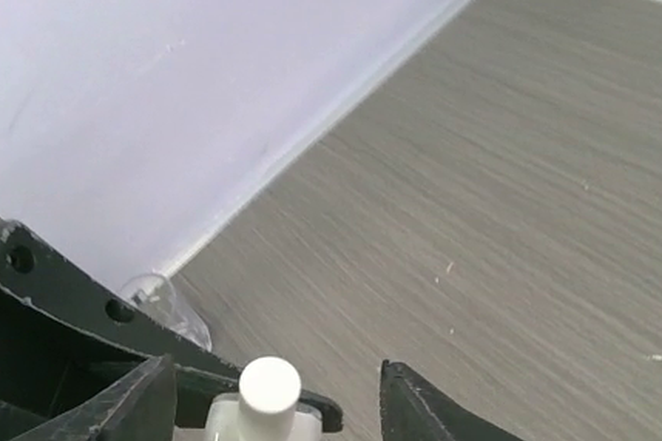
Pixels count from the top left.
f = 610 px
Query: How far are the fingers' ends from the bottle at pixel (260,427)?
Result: about 1.8cm
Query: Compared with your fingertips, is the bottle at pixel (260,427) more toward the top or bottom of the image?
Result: bottom
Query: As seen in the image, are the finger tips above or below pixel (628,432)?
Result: above
